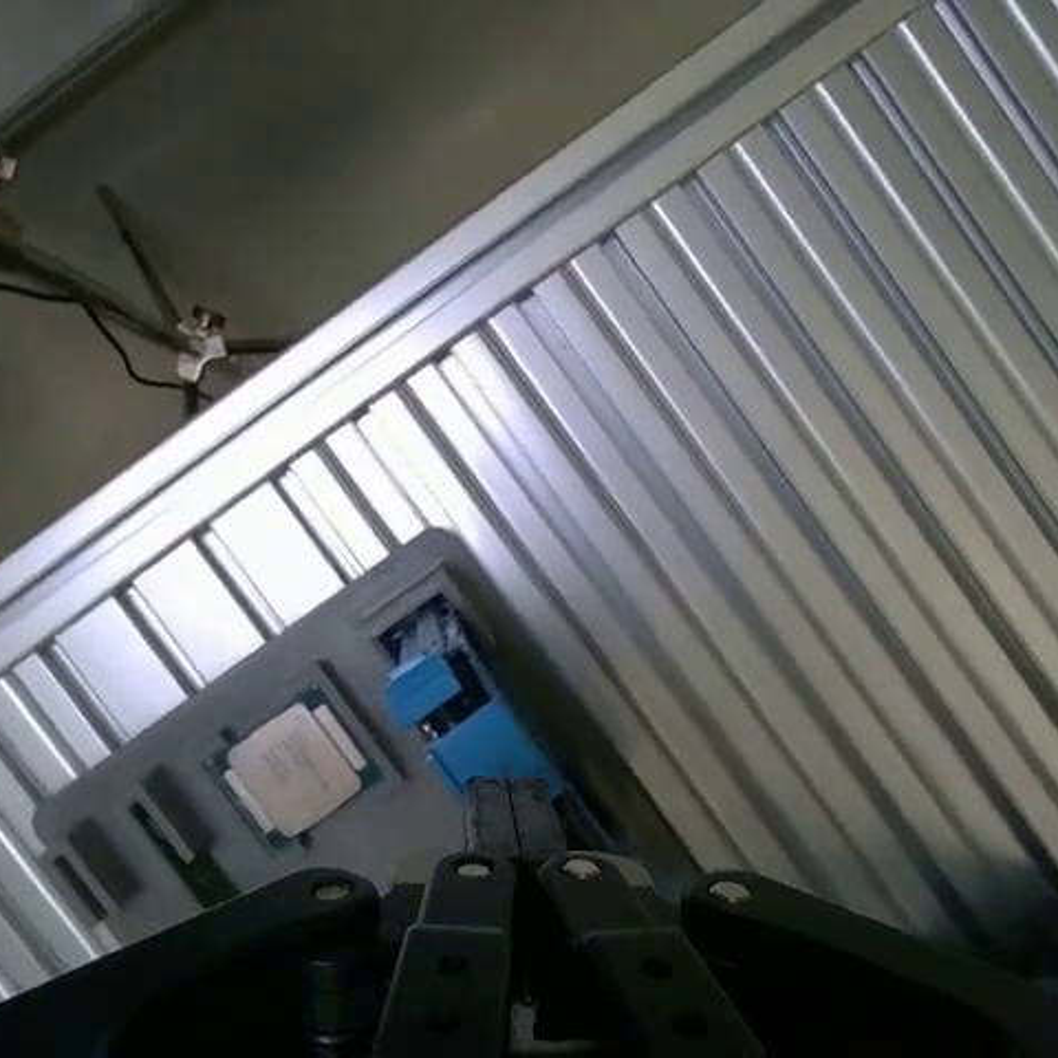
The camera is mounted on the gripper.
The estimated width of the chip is 4.7cm.
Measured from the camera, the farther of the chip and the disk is the chip.
